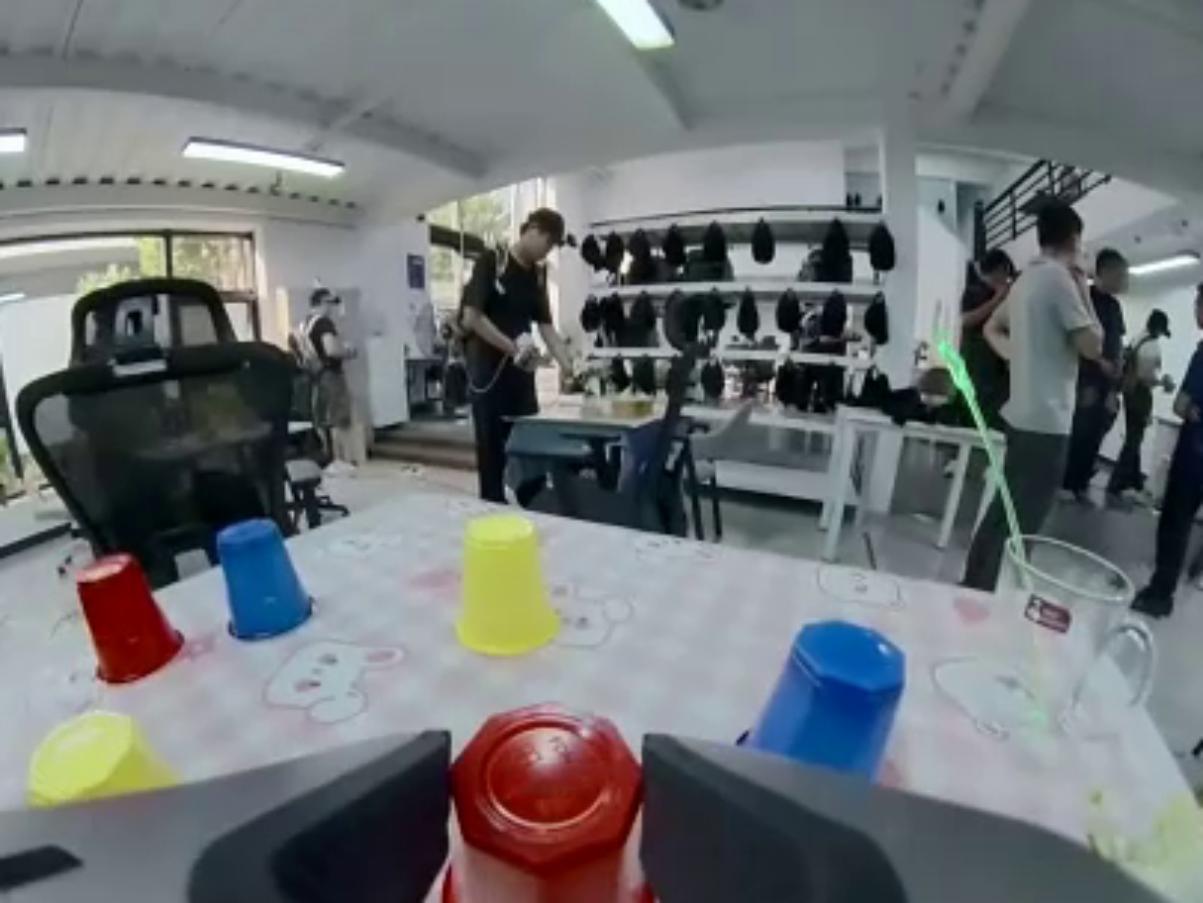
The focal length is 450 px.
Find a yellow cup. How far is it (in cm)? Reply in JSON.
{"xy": [512, 616], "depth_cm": 28.9}
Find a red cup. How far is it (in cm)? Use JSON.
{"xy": [545, 889], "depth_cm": 8.1}
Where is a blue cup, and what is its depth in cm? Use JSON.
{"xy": [268, 595], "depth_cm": 30.2}
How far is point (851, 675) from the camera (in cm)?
14.7
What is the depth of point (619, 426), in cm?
201.9
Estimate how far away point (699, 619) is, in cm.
32.5
